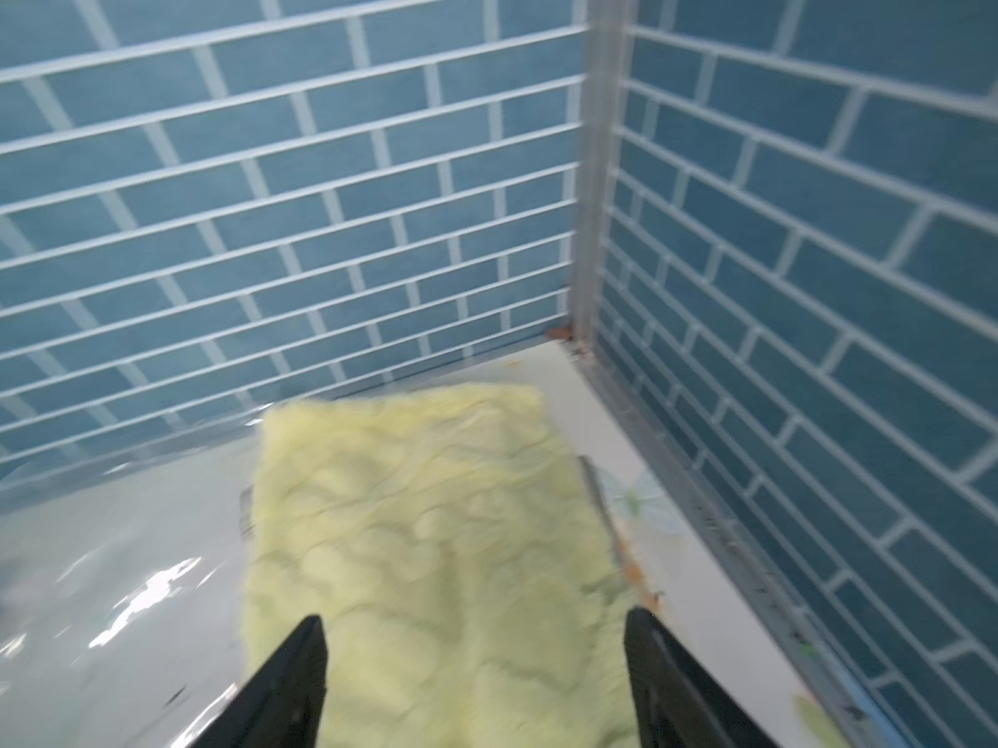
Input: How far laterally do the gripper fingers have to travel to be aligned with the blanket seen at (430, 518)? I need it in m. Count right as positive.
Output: -0.023
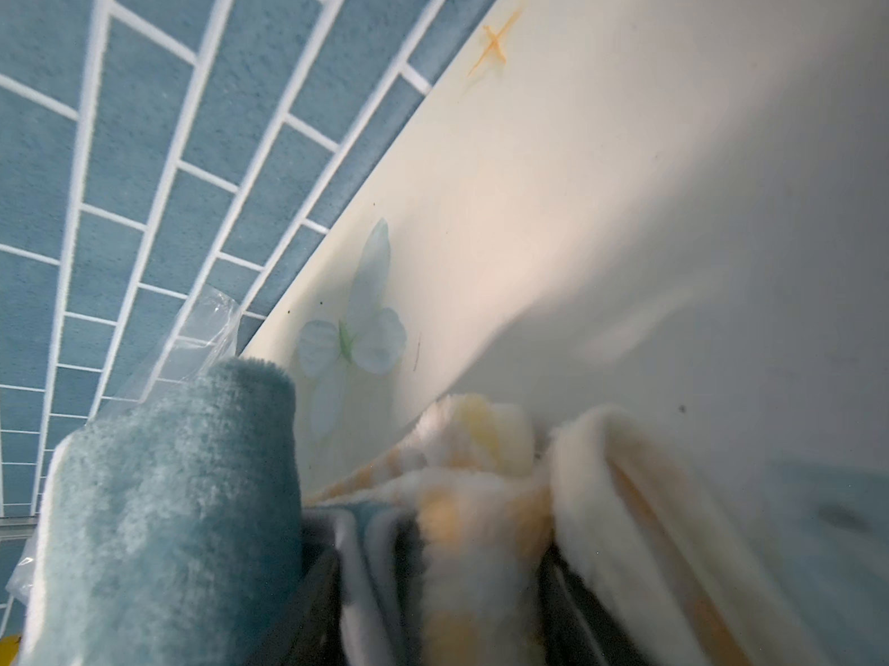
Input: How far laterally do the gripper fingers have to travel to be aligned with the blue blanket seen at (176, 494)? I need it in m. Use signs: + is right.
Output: -0.072
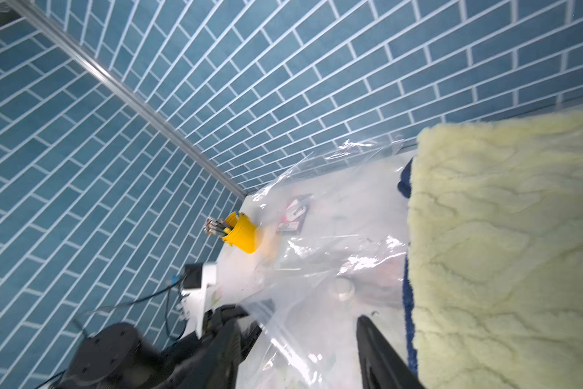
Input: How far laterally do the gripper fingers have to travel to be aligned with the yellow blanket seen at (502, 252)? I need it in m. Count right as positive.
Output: 0.196
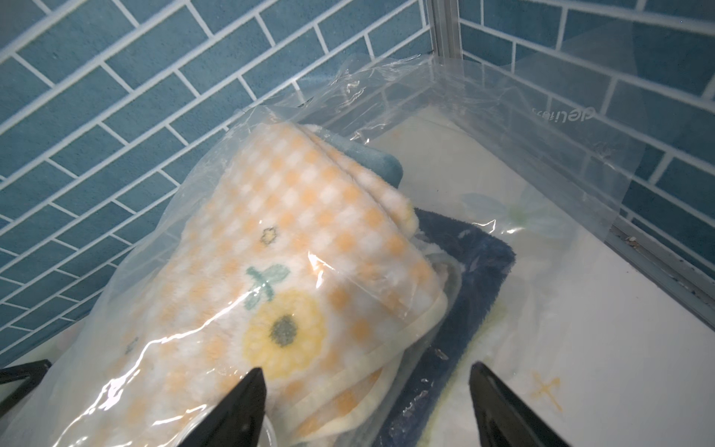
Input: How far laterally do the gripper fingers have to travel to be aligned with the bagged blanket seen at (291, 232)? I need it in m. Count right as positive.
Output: -0.048
